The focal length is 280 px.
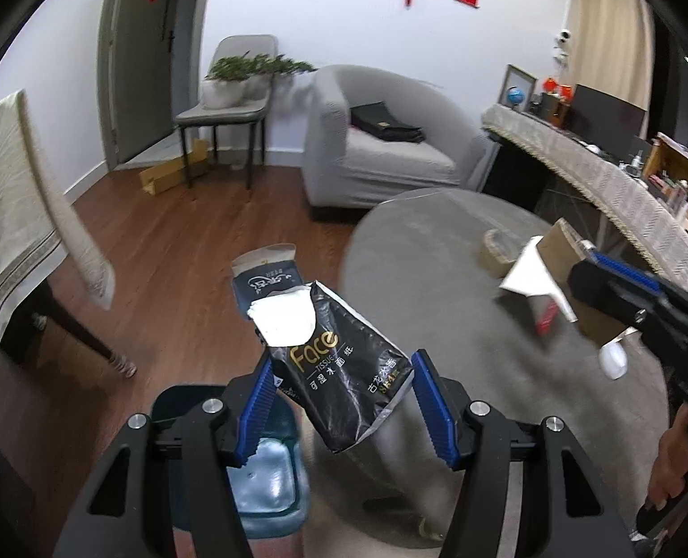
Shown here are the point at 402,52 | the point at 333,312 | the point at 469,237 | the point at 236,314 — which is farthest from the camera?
the point at 402,52

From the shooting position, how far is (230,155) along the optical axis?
146.5 centimetres

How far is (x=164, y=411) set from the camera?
1.037ft

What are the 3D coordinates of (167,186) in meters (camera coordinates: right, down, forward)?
(-0.962, -0.505, 1.210)

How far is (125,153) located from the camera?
1472 millimetres

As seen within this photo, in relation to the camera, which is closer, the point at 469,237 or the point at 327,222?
the point at 469,237

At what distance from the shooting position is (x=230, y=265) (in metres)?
0.903

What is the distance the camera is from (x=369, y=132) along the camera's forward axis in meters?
1.071

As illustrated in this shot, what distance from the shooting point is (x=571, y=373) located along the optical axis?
16.0 centimetres

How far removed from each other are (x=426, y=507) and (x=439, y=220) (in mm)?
267

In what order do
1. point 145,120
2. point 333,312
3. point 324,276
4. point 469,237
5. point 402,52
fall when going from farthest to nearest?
1. point 145,120
2. point 402,52
3. point 324,276
4. point 469,237
5. point 333,312

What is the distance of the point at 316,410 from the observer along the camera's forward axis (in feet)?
0.325

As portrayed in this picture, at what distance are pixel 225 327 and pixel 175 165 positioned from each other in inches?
45.03

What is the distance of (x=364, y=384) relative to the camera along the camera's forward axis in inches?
4.31

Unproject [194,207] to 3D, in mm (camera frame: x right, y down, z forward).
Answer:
(-704, -340, 1132)

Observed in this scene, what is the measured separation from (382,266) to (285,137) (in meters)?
1.530

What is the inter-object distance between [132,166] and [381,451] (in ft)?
7.516

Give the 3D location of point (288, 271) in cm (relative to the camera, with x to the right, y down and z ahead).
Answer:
(-2.7, -0.4, 12.9)

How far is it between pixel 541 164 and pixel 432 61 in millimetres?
877

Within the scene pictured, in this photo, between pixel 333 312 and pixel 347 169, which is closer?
pixel 333 312

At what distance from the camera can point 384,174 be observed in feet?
3.192

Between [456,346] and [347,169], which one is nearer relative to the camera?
[456,346]

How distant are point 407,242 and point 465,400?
180 millimetres
